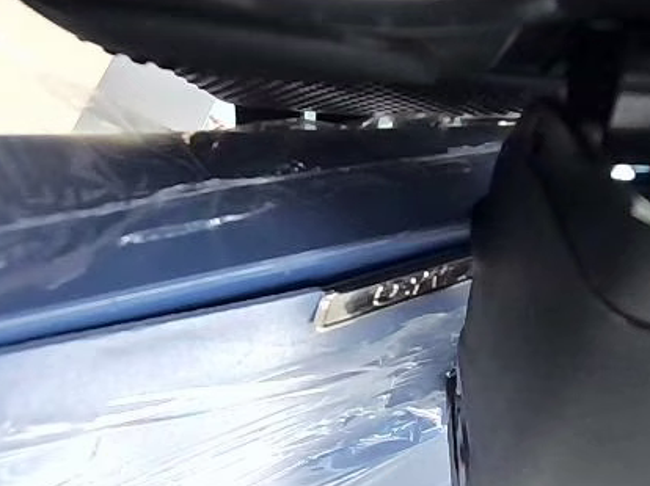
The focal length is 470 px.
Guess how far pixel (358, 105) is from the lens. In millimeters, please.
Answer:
77mm.
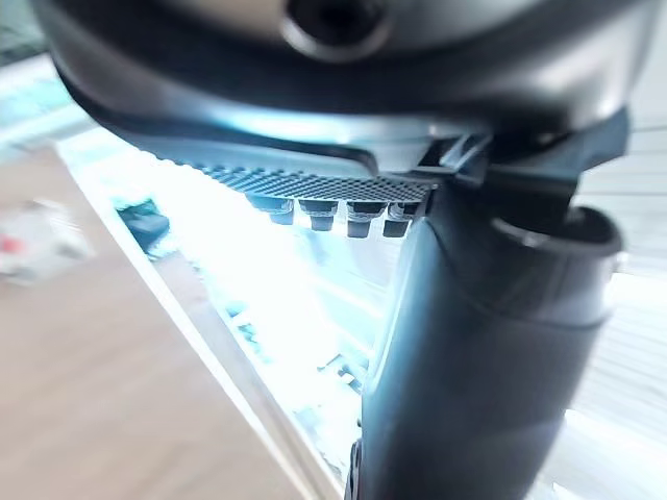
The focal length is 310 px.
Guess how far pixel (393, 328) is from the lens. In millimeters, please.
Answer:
61mm.
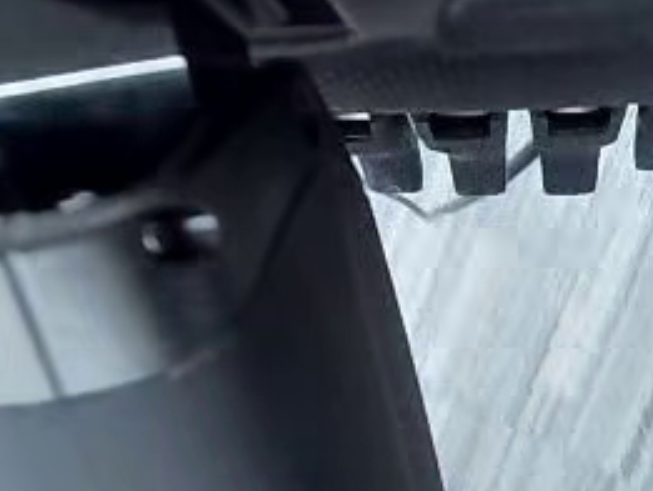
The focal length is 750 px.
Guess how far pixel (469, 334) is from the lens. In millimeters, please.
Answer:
682mm.
